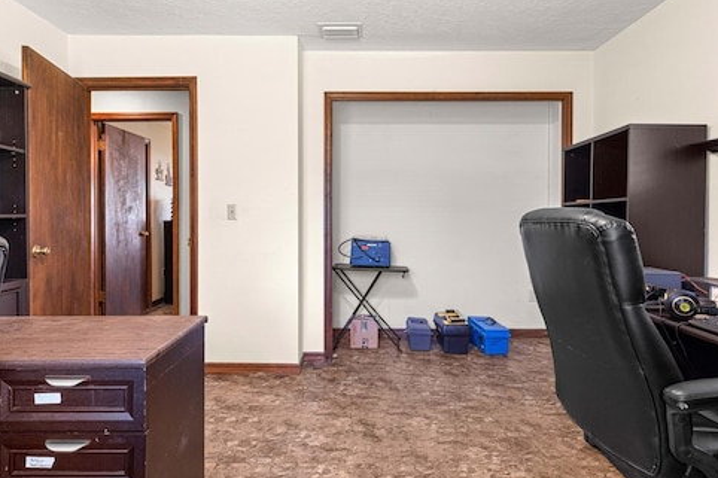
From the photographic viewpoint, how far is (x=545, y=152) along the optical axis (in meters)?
3.97

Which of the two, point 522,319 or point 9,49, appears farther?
point 522,319

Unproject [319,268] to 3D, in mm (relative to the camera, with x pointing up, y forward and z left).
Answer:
(-234, 3289, 328)

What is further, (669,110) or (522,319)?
(522,319)

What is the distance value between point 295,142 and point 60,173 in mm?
1520

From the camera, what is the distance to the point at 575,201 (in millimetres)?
2906

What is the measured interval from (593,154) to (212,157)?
8.85 feet

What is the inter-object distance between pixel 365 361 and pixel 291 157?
5.82ft

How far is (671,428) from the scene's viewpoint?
103 centimetres

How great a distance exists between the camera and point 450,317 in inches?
145

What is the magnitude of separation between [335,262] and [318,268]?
2.53 feet

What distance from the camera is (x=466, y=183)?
13.2ft

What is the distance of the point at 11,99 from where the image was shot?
2.15 m

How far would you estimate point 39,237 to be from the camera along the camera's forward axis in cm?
227

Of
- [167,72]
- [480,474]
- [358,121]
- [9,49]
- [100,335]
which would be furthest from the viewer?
[358,121]

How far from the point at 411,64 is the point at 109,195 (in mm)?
3214

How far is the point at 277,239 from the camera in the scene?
3047 mm

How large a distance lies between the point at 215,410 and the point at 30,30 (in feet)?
9.14

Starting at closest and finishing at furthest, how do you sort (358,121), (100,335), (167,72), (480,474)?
1. (100,335)
2. (480,474)
3. (167,72)
4. (358,121)

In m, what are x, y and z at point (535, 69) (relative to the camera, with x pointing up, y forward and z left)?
(1.41, 3.22, -1.46)

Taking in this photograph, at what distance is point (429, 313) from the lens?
162 inches

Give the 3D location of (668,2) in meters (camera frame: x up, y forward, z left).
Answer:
(1.47, 2.39, -1.91)

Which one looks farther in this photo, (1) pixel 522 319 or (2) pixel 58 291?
(1) pixel 522 319
